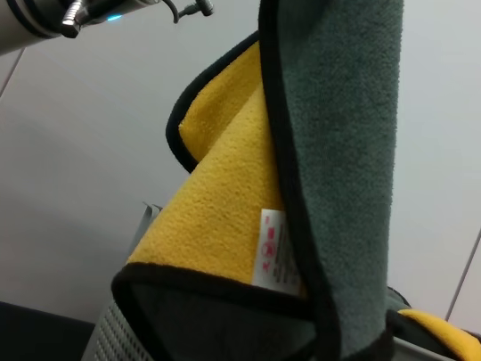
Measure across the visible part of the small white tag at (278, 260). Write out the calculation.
Real size ≈ 2.6 cm
Opposite edges: (275, 290), (285, 215)
Apparent size = sqrt((285 - 275)^2 + (290 - 215)^2) = 76 px
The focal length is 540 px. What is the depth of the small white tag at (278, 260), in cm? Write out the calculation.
Distance = focal length * real size / apparent size = 540 * 2.6 / 76 = 18.5 cm
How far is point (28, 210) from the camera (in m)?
0.663
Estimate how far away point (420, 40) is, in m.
0.742
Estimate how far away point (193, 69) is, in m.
0.773
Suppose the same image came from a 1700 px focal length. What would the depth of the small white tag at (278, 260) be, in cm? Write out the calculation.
Distance = focal length * real size / apparent size = 1700 * 2.6 / 76 = 58.2 cm
